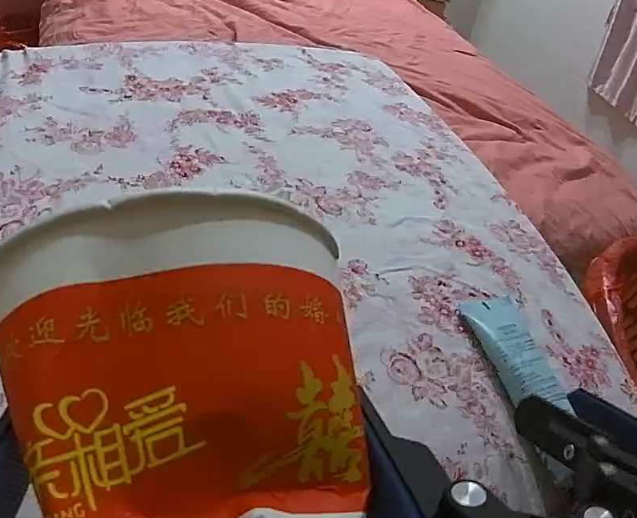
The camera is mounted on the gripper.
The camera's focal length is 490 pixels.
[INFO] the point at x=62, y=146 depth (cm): 25.7
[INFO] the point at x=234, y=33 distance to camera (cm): 111.1
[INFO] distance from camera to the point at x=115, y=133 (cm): 27.8
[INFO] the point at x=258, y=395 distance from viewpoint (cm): 8.8
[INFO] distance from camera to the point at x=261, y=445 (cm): 8.5
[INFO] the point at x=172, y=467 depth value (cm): 7.8
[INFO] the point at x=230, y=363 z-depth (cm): 8.8
